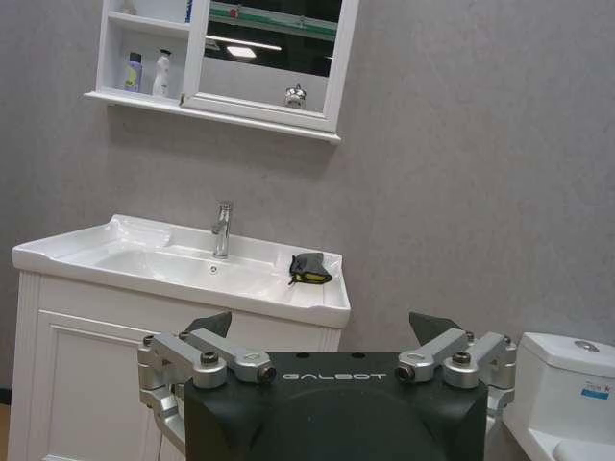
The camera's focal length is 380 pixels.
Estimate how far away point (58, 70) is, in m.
1.244
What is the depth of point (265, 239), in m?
1.301
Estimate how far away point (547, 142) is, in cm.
119.9
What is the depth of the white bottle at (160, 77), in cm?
114.8
